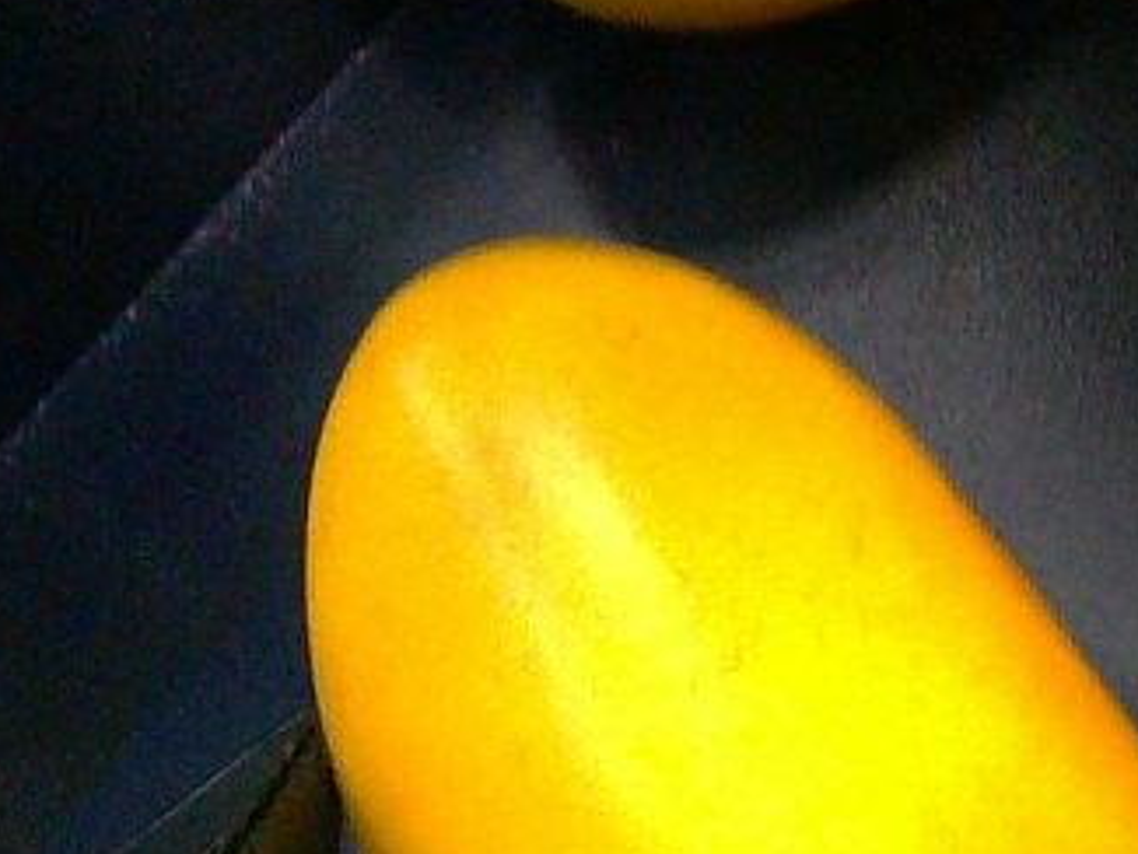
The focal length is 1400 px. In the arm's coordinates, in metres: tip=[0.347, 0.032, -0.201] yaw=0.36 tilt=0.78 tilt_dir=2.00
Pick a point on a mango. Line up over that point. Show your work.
Mango: at (772, 810)
Where the gripper would land: (877, 752)
Gap right in the picture ≈ -0.007 m
Gap up in the picture ≈ -0.004 m
Picture right, in the arm's axes = (cos(yaw), sin(yaw)) = (cos(0.36), sin(0.36)) = (0.936, 0.352)
Picture up, in the arm's axes = (-sin(yaw), cos(yaw)) = (-0.352, 0.936)
Move = gap right * picture right + gap up * picture up = -0.007 * (0.936, 0.352) + (-0.004) * (-0.352, 0.936) = (-0.005, -0.006) m
Goal = tip + move = (0.347, 0.032) + (-0.005, -0.006) = (0.342, 0.026) m
Distance to move = sqrt((-0.005)^2 + (-0.006)^2) = 0.008 m
Already lined up (within 0.02 m)? 0.008 < 0.02, so yes
